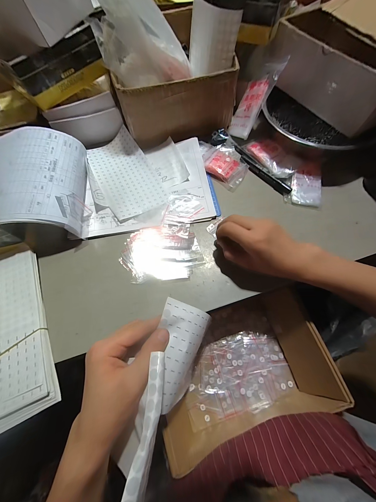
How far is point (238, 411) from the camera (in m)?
0.305
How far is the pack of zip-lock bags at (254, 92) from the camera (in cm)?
42.3
